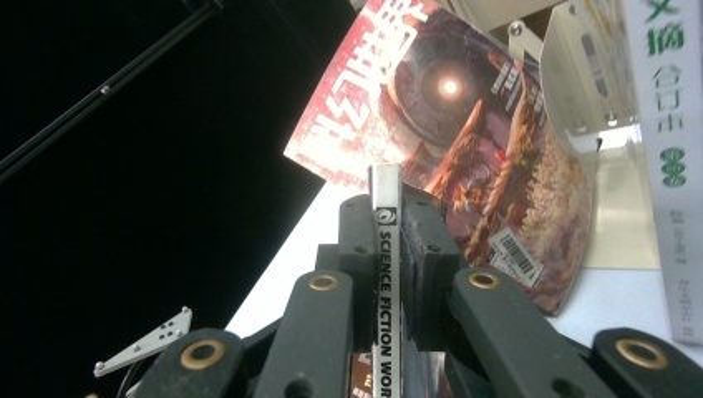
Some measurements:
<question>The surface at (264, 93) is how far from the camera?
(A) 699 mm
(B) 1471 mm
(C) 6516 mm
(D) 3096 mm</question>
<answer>(B) 1471 mm</answer>
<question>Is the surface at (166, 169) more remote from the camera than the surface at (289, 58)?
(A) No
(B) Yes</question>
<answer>(A) No</answer>
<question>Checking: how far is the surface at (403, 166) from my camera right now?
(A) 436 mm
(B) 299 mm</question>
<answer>(B) 299 mm</answer>
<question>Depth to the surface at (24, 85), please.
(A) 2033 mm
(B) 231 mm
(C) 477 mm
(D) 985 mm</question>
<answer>(D) 985 mm</answer>
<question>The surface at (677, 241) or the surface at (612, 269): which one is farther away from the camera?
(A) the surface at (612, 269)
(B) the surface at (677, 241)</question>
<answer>(A) the surface at (612, 269)</answer>
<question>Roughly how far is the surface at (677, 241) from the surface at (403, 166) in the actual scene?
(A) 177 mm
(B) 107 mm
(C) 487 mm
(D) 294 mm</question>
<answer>(A) 177 mm</answer>
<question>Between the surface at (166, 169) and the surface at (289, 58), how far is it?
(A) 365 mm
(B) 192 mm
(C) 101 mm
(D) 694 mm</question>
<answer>(D) 694 mm</answer>
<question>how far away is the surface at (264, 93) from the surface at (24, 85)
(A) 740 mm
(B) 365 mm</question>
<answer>(A) 740 mm</answer>
